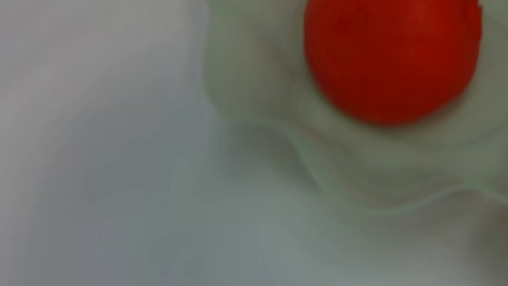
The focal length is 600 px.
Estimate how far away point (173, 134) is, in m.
0.294
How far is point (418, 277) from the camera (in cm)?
25.6
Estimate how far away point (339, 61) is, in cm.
26.5
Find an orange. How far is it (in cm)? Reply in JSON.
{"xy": [390, 41], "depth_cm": 24.5}
